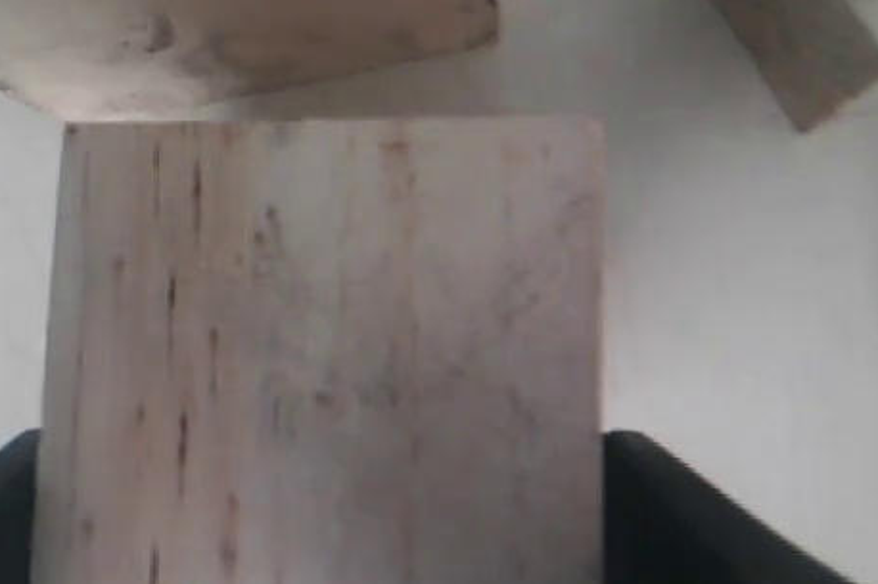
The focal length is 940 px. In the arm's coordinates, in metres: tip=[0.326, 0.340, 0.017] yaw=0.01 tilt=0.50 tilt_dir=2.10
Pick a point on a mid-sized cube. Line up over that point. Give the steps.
Mid-sized cube: at (323, 408)
Going straight down, the gripper lands at: (341, 499)
Error right in the image: about 0.004 m
Error up in the image: about 0.014 m
Image right, in the arm's axes = (cos(yaw), sin(yaw)) = (cos(0.01), sin(0.01)) = (1.000, 0.010)
Image up, in the arm's axes = (-sin(yaw), cos(yaw)) = (-0.010, 1.000)
Move = error right * image right + error up * image up = 0.004 * (1.000, 0.010) + 0.014 * (-0.010, 1.000) = (0.004, 0.014) m
New position = tip + move = (0.326, 0.340) + (0.004, 0.014) = (0.330, 0.354) m
Distance to move = sqrt(0.004^2 + 0.014^2) = 0.015 m
Already lined up (within 0.02 m)? 0.015 < 0.02, so yes
